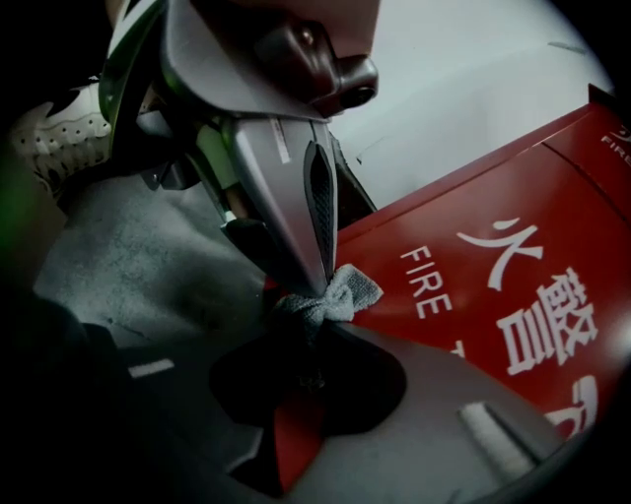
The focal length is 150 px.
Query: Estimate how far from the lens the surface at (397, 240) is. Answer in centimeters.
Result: ~10.2 centimeters.
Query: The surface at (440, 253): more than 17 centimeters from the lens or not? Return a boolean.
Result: False
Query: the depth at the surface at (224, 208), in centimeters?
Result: ~6.0 centimeters.
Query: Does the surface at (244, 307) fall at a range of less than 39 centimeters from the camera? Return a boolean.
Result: True
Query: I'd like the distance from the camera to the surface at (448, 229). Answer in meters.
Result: ~0.079 meters.
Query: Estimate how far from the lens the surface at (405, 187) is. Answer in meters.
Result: ~0.316 meters.
